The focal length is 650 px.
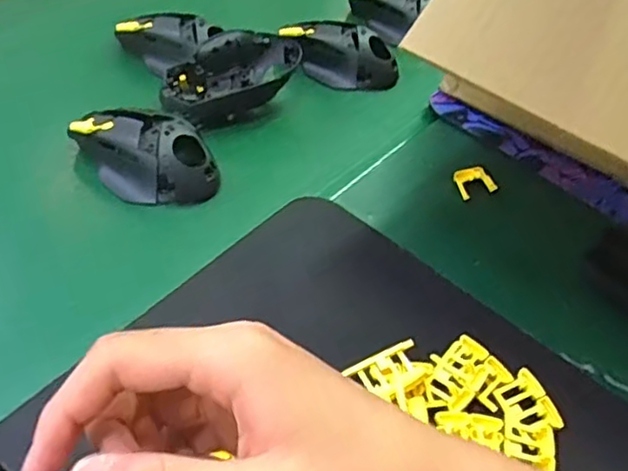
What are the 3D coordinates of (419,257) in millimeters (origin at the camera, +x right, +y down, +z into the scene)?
(71, 15, 443)

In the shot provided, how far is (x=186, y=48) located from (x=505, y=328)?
0.344 m

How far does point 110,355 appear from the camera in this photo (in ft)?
0.706

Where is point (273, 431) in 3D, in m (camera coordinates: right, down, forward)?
(-0.013, 0.063, 0.206)

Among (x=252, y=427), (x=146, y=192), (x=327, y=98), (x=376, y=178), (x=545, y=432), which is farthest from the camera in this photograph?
(x=327, y=98)

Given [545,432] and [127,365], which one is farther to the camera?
[545,432]

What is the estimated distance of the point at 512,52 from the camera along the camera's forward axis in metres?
0.373

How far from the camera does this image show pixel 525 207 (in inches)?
18.72

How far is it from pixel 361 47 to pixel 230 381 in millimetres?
419

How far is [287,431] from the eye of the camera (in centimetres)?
20.4

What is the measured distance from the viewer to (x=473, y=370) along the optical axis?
0.366m

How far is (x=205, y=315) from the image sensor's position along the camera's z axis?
378 millimetres

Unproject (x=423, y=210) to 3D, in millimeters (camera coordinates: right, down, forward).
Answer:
(79, -18, 476)

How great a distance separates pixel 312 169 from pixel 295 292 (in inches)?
5.11

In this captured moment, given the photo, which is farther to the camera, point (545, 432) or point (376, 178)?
point (376, 178)

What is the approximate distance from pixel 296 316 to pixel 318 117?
20.7 cm

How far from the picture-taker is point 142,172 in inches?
17.14

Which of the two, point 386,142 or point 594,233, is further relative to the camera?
point 386,142

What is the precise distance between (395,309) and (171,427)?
0.615ft

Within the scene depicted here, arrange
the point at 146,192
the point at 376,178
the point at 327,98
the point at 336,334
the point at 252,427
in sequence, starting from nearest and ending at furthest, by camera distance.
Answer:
the point at 252,427 < the point at 336,334 < the point at 146,192 < the point at 376,178 < the point at 327,98

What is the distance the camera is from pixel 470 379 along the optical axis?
363 mm

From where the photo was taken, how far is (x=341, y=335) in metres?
0.396

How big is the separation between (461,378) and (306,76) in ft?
1.045
